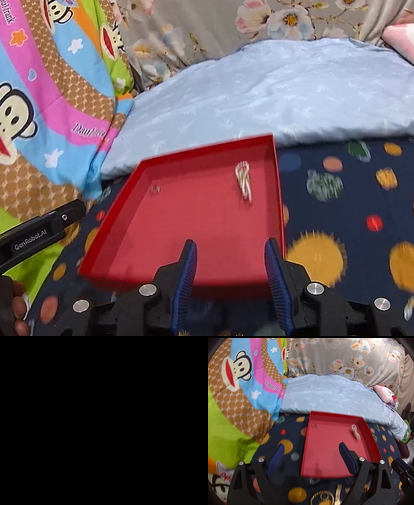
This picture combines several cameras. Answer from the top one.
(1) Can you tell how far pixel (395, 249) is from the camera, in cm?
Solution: 17.1 centimeters
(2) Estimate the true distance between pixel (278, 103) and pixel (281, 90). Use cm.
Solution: 9.8 centimeters
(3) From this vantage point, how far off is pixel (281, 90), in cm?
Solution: 54.9 centimeters
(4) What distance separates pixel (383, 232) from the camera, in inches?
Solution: 7.6 inches
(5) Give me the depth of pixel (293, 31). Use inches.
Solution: 35.7 inches
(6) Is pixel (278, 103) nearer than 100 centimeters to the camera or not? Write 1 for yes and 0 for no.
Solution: 1
